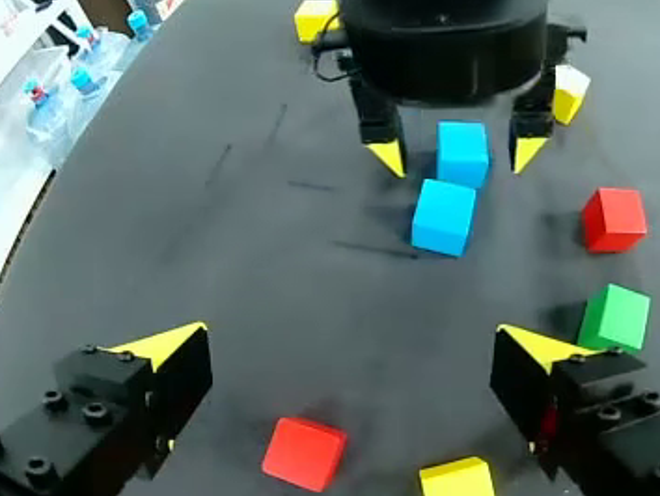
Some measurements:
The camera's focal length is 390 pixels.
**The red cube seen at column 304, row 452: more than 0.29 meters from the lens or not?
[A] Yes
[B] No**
[B]

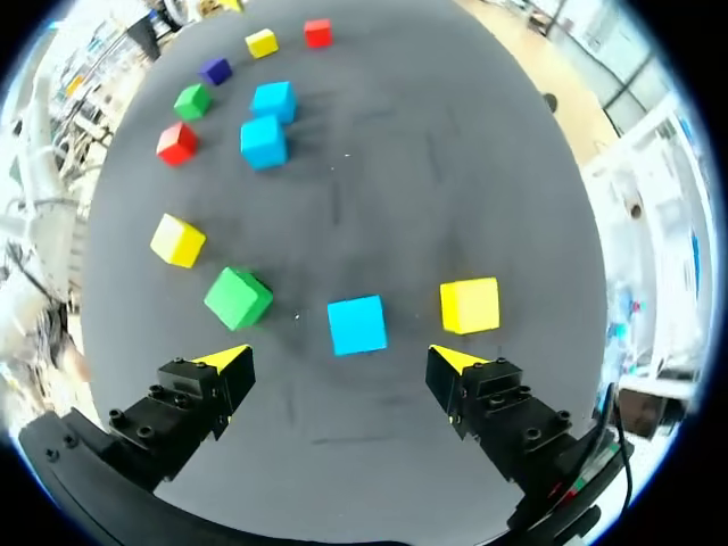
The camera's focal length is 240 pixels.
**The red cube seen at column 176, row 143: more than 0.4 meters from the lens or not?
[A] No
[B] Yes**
[A]

